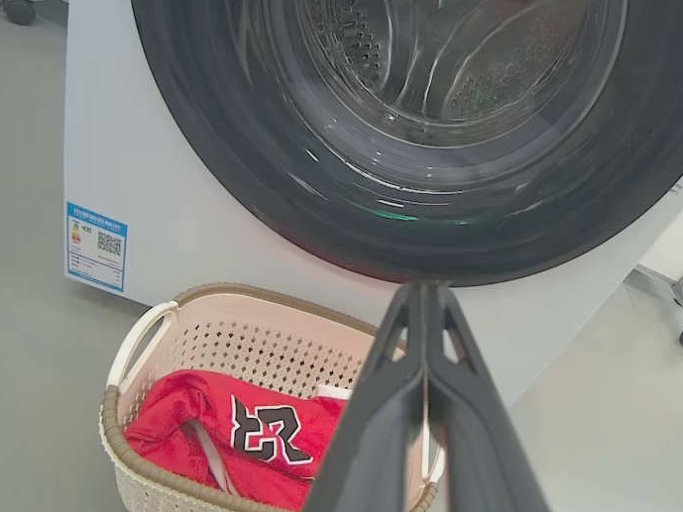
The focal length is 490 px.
**Checking: how far is the surface at [16, 225] from my camera right now?**
Approximately 700 mm.

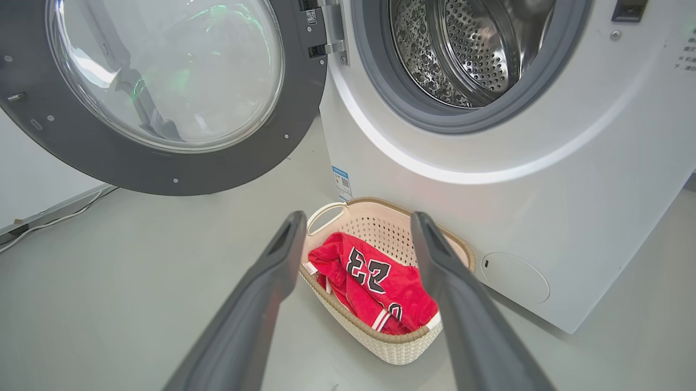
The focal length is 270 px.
**Checking: how far is the surface at [159, 355] from my camera right now?**
Approximately 492 mm.

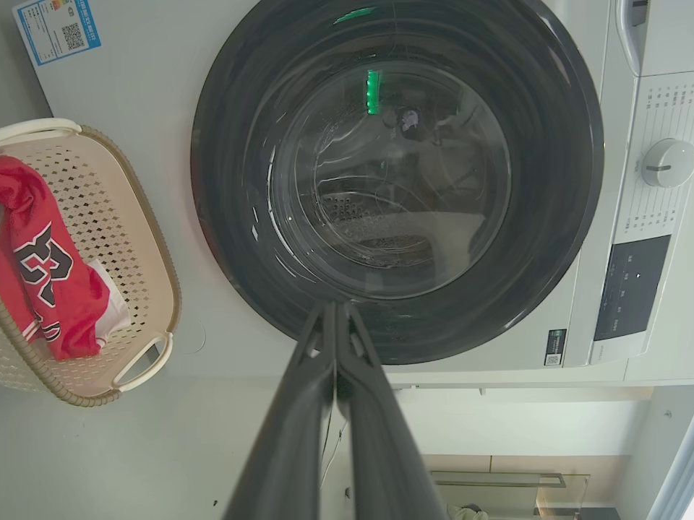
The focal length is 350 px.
**Checking: how far is the surface at [570, 90] from my camera right now?**
Approximately 354 mm.

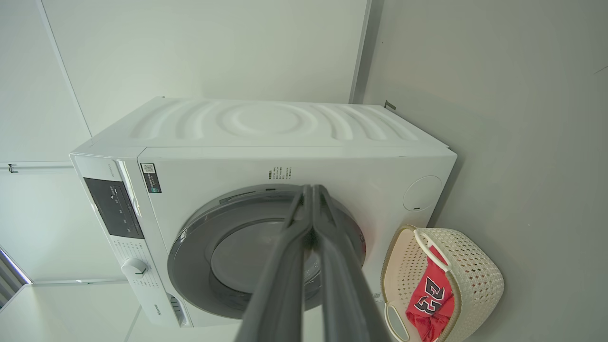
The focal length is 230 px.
**Checking: how far is the surface at [525, 246] from my camera right now?**
Approximately 404 mm.

